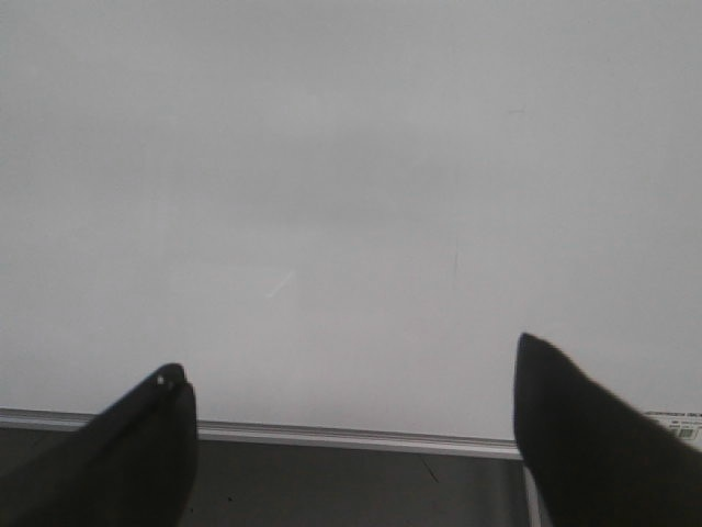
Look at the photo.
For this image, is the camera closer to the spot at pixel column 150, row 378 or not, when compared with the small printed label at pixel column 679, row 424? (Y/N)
Y
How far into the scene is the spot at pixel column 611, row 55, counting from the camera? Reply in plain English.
Roughly 11.3 inches.
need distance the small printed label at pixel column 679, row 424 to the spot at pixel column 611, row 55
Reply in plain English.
Roughly 11.0 inches.
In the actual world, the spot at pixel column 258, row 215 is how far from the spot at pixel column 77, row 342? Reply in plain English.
It comes to 6.6 inches.
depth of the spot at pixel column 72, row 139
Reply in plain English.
I'd estimate 12.3 inches.
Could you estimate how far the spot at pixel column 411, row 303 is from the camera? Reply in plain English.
The spot at pixel column 411, row 303 sits about 13.9 inches away.
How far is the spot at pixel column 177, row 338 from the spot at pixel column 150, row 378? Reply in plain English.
It comes to 11.2 inches.
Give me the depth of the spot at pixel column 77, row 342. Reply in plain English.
Roughly 15.0 inches.
